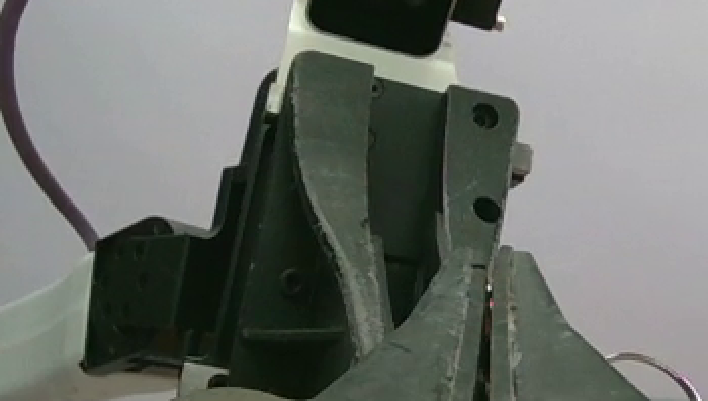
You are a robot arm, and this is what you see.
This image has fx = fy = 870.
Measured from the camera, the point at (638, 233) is 774 mm away.
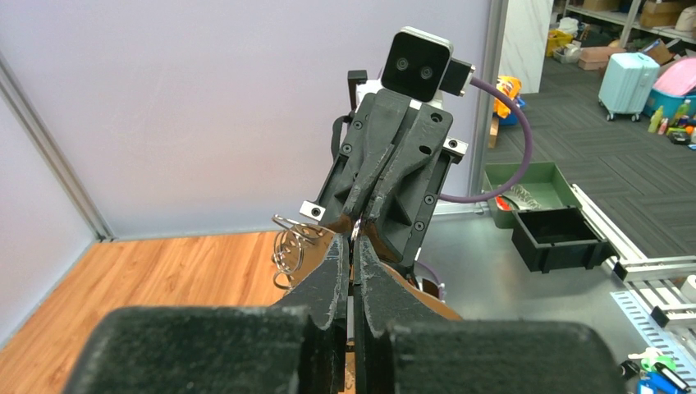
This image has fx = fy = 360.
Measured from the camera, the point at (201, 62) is 734 mm away.
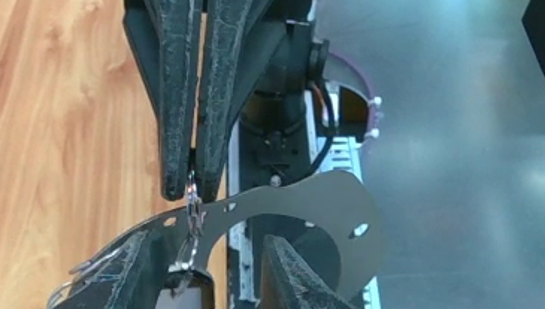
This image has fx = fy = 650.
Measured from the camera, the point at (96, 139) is 660 mm away.
